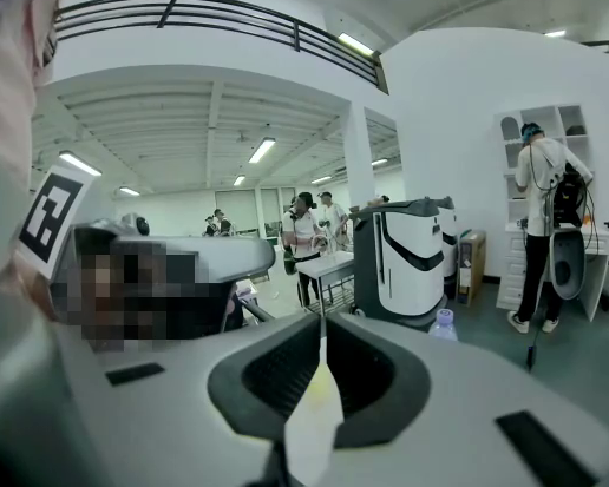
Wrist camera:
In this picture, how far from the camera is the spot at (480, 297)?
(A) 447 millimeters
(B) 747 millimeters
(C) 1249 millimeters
(C)

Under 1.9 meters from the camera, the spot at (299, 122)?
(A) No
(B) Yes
(A)

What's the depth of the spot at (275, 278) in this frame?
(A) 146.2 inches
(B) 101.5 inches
(A)

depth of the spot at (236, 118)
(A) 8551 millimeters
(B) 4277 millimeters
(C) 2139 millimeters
(C)

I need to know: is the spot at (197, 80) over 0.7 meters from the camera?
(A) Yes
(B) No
(A)

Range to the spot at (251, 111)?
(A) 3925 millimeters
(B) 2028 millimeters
(B)

